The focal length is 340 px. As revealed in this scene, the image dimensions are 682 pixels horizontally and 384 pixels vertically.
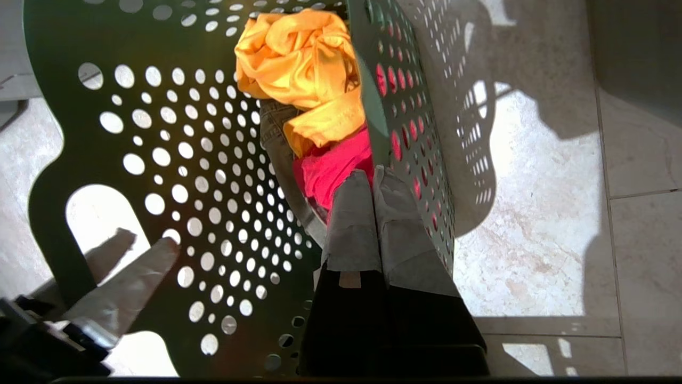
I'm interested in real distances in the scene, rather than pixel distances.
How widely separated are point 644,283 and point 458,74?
12.71 inches

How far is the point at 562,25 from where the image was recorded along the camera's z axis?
35.7cm

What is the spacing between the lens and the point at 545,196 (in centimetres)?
40.6

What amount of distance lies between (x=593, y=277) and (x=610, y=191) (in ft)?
0.350

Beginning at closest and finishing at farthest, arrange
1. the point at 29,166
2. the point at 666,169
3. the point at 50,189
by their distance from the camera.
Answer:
1. the point at 50,189
2. the point at 666,169
3. the point at 29,166

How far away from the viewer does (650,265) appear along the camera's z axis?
0.382m

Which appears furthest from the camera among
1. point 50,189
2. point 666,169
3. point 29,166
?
point 29,166

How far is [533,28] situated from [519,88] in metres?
0.063

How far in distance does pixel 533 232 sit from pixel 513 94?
17.0 cm

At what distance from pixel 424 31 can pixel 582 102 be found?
19.3 cm

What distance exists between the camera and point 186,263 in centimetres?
29.5

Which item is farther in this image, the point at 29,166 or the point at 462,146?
the point at 29,166

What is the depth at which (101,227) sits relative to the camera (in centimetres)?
83.6

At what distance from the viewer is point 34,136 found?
822 mm

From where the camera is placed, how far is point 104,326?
0.220 m

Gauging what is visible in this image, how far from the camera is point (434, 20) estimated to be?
0.406 metres

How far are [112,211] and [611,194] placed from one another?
0.942 metres

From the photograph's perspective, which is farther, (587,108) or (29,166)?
(29,166)

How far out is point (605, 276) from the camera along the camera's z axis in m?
0.403

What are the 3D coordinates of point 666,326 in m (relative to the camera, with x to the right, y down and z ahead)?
(0.375, 0.155, 0.391)

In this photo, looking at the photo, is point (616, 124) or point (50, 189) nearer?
point (50, 189)

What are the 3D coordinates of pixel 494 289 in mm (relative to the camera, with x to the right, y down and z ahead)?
(208, 132, 464)

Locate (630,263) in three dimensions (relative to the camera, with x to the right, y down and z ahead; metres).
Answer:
(0.332, 0.081, 0.389)
